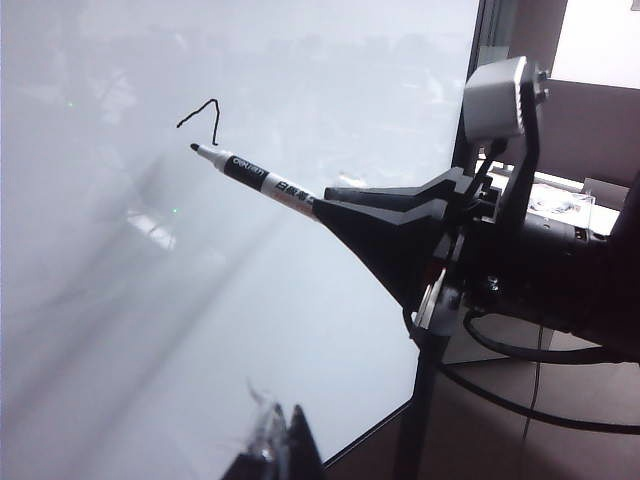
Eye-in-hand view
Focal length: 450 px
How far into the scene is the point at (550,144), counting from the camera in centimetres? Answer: 161.1
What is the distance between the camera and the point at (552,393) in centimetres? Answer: 170.5
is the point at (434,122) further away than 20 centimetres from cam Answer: Yes.
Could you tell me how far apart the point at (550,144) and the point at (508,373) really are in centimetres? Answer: 89.2
